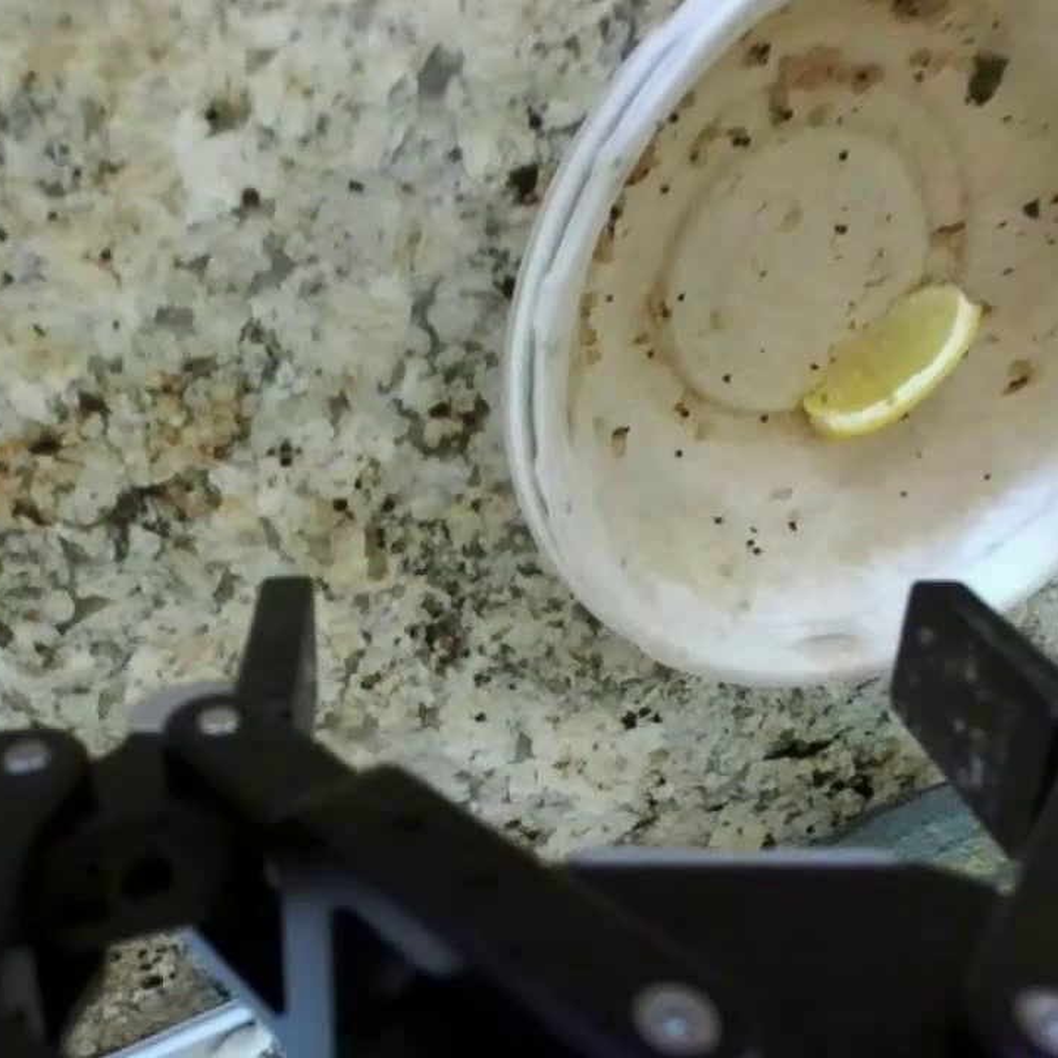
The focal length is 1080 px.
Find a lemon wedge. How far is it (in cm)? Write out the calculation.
Pixel: (891, 363)
Edges: (867, 328), (924, 399)
Apparent size = sqrt((924 - 867)^2 + (399 - 328)^2) = 91 px
Actual size: about 2.7 cm
Distance from the camera = focal length * actual size / apparent size = 1080 * 2.7 / 91 = 32.0 cm
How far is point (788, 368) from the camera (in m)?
0.33
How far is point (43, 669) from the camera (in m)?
0.33
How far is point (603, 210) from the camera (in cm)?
22.6
